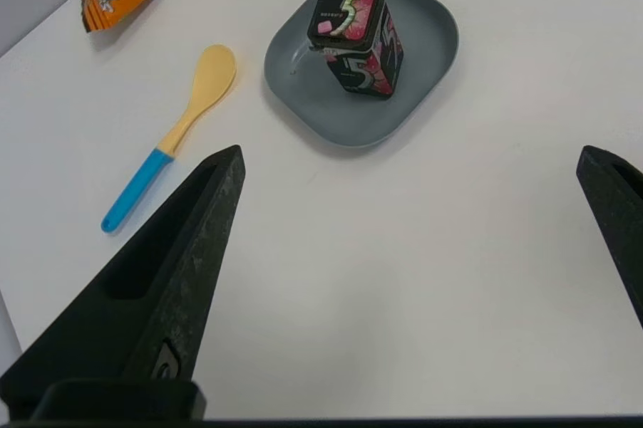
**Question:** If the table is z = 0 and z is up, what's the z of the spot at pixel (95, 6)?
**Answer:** 1.3 inches.

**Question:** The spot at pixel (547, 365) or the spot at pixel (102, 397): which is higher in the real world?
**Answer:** The spot at pixel (102, 397).

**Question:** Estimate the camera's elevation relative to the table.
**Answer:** 12.3 inches.

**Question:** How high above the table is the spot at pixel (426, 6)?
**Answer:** 0.6 inches.

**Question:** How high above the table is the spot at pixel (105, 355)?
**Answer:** 10.0 inches.

